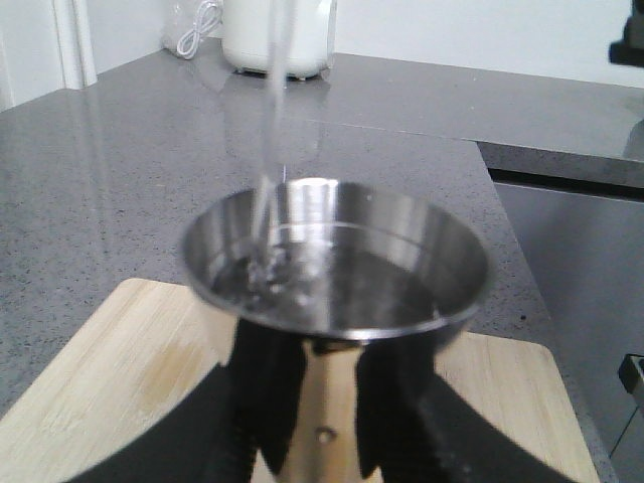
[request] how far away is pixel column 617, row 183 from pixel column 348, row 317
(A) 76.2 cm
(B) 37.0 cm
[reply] (A) 76.2 cm
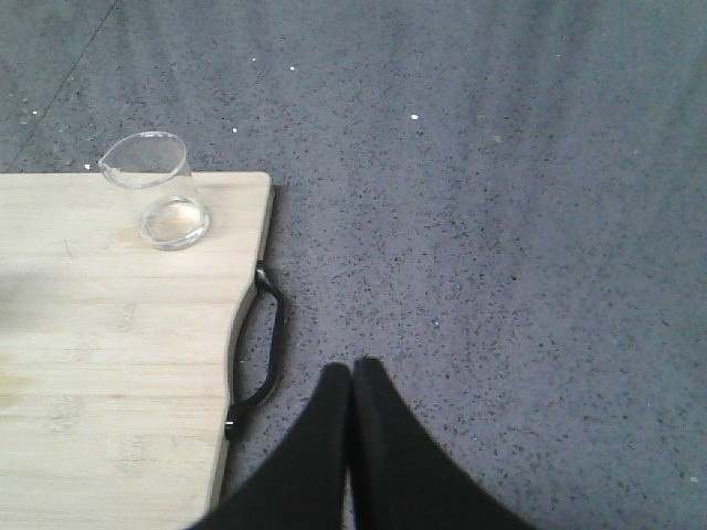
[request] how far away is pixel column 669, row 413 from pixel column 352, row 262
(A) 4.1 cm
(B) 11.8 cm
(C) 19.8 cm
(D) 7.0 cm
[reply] (C) 19.8 cm
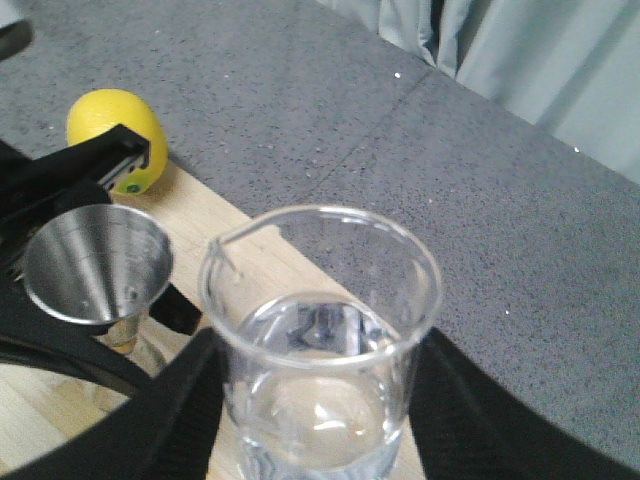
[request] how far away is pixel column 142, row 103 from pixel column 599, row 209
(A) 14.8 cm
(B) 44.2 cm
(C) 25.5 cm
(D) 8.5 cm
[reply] (B) 44.2 cm
